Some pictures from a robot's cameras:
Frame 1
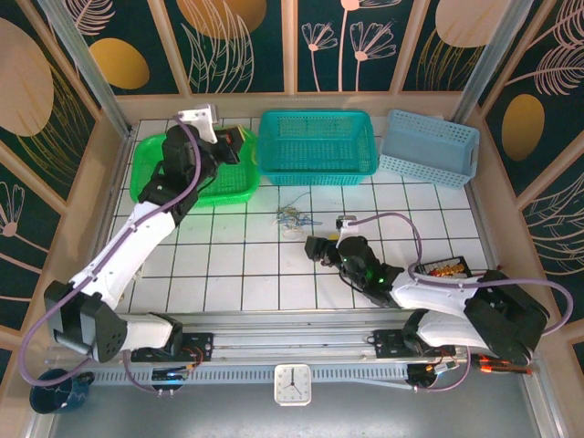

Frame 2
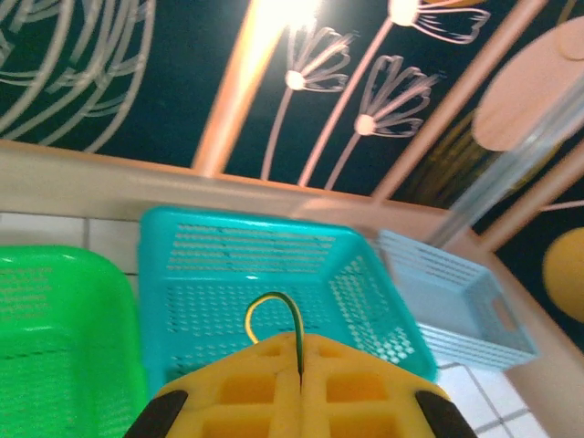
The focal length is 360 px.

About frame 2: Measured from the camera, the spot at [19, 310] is 35.5 cm away.
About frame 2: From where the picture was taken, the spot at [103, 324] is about 36.0 cm away.
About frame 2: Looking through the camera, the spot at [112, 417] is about 31.4 cm away.
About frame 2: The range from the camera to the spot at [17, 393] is 33.1 cm.
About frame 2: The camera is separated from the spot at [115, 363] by 32.7 cm.
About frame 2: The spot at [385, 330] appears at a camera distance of 51.7 cm.
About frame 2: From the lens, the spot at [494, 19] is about 49.5 cm away.
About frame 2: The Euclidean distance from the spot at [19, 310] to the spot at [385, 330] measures 44.3 cm.
